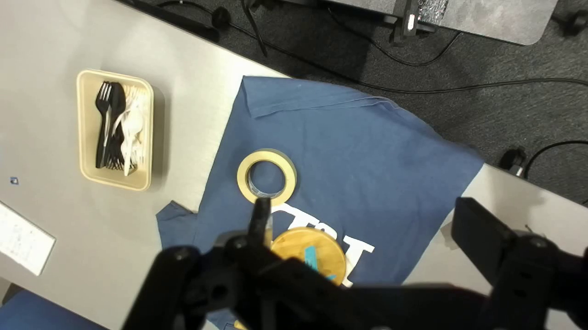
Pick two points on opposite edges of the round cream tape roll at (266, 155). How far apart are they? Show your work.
Actual span ≈ 11.4 cm
Edge pixels: (237, 171), (295, 181)
Span in pixels = √((295 - 237)² + (181 - 171)²) = 59 px
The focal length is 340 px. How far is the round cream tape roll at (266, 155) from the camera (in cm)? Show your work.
Depth = focal length · actual span / span in pixels = 340 · 11.4 / 59 = 65.7 cm
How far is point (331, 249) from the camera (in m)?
0.672
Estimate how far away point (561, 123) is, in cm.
122.9
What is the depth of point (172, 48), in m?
0.651
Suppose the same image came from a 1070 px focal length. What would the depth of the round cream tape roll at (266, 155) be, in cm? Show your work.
Depth = focal length · actual span / span in pixels = 1070 · 11.4 / 59 = 206.7 cm
